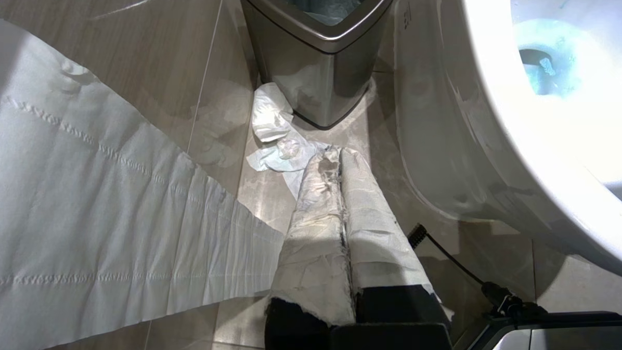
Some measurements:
Relative to the camera, the paper strip seen at (x=75, y=204) sits at a depth of 12.6 cm.
The surface at (x=295, y=136) sits 74.2 cm from the camera.
The camera is separated from the surface at (x=175, y=228) by 21.5 cm.
The direct distance between the paper strip seen at (x=75, y=204) and the surface at (x=295, y=136) works out to 62.5 cm.
As for the surface at (x=488, y=341) and the surface at (x=54, y=25), the farther away is the surface at (x=488, y=341).
From the viewpoint of this photo, the surface at (x=179, y=61) is 41.2 cm away.
The surface at (x=248, y=154) lies at roughly 74.8 cm from the camera.
